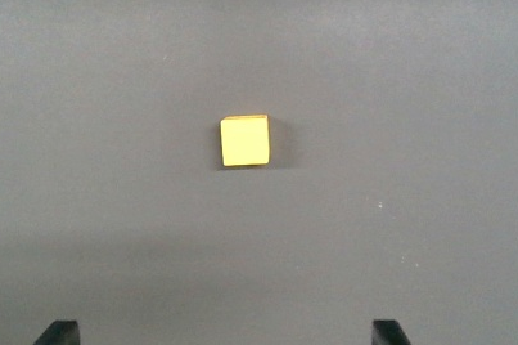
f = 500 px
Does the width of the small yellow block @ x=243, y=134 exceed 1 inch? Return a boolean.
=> true
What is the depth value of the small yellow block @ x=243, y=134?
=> roughly 21.4 inches
